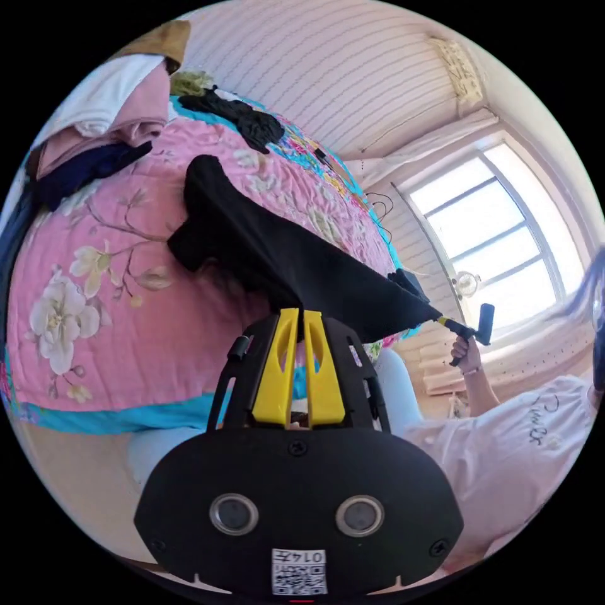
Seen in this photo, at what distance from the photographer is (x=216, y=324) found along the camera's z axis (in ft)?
0.726

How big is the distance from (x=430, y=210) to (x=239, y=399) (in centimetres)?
226.7

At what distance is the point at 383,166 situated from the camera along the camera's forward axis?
1.416 metres

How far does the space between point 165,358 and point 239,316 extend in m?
0.118

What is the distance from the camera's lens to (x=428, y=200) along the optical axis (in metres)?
1.450

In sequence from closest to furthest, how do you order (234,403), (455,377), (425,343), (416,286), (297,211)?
(234,403) < (297,211) < (416,286) < (455,377) < (425,343)

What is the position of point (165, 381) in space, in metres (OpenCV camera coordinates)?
(-0.165, 0.086, 0.160)

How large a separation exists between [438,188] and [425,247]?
30.94 inches

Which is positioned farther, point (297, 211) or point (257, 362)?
point (297, 211)

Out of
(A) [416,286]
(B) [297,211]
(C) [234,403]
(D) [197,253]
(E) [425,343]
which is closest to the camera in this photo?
(C) [234,403]

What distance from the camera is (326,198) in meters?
0.632

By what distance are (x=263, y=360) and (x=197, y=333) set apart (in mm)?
167

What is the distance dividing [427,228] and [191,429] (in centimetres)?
218.5

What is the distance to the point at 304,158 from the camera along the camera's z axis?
72.7cm

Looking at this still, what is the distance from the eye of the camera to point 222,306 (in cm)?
23.5

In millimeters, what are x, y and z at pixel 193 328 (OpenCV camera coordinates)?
(-141, 25, 198)

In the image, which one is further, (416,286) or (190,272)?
(416,286)

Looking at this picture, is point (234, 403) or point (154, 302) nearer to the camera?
point (234, 403)

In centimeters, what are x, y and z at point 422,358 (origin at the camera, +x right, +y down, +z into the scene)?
(113.6, 48.6, 144.3)

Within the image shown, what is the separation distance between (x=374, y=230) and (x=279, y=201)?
765mm

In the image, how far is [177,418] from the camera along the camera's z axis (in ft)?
0.569

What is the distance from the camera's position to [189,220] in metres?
0.208

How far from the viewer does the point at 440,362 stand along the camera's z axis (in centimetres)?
125.2
